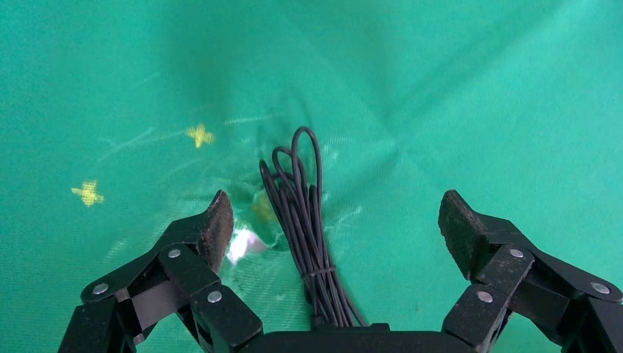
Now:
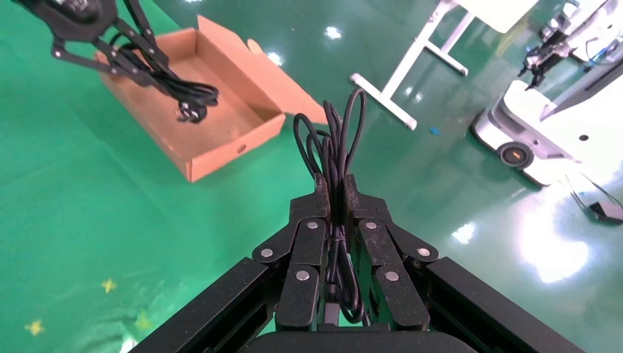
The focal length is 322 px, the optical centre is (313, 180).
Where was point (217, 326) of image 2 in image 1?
on the gripper
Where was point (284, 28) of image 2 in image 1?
out of view
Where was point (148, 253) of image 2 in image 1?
[262, 85]
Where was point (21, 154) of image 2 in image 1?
out of view
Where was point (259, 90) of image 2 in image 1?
out of view
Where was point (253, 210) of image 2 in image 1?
[444, 26]
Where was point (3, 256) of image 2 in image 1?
[26, 66]
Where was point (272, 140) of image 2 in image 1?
out of view
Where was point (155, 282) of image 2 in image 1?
[278, 137]
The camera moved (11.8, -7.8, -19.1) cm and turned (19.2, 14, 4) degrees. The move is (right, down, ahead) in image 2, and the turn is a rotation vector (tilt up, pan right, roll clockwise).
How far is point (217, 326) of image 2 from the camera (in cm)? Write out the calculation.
In image 1: it moves with the camera, so can't triangulate
Estimated depth: about 7.7 cm
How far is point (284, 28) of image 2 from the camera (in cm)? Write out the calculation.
In image 1: out of view, so can't triangulate
Estimated depth: about 203.9 cm
